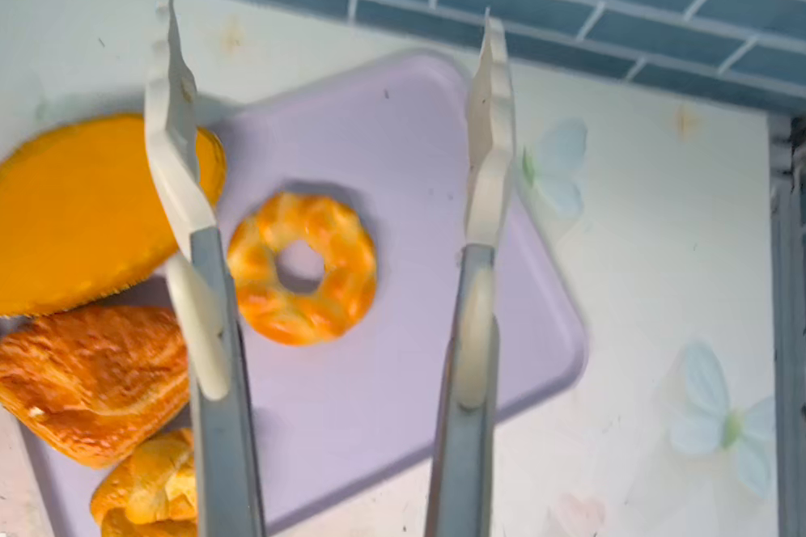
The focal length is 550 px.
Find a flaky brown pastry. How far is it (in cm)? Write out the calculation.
Pixel: (89, 373)
Edge pixels: (51, 315), (149, 436)
Size in pixels = sqrt((149 - 51)^2 + (436 - 315)^2) = 156 px
Actual size: about 9.1 cm
Distance = focal length * actual size / size in pixels = 550 * 9.1 / 156 = 32.1 cm
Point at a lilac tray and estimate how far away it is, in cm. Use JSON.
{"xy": [363, 137], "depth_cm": 42.6}
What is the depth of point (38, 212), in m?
0.32
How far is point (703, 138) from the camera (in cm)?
46.4
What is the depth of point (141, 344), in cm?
33.0
